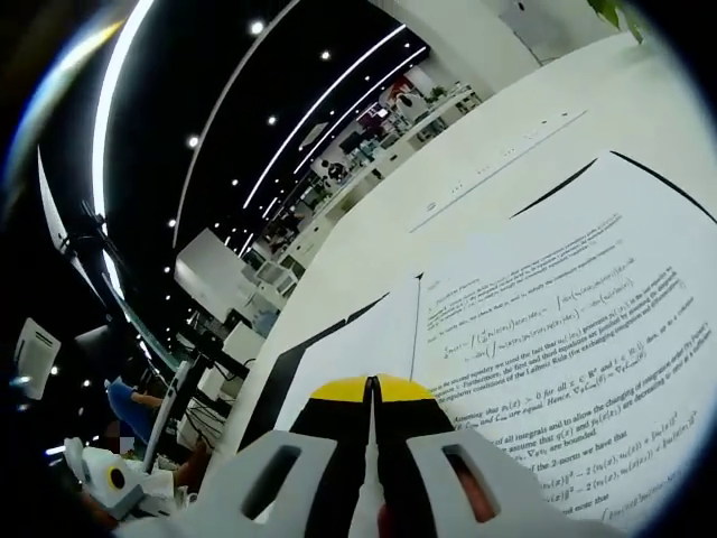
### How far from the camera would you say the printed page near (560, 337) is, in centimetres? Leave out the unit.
6.8

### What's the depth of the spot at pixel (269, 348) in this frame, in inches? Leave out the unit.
17.9

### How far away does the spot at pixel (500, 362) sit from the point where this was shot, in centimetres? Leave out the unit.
8.5

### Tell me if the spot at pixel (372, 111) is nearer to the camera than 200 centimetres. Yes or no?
no

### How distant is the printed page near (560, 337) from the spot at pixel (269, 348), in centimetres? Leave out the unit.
49.6

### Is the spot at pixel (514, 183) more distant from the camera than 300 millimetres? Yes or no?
no

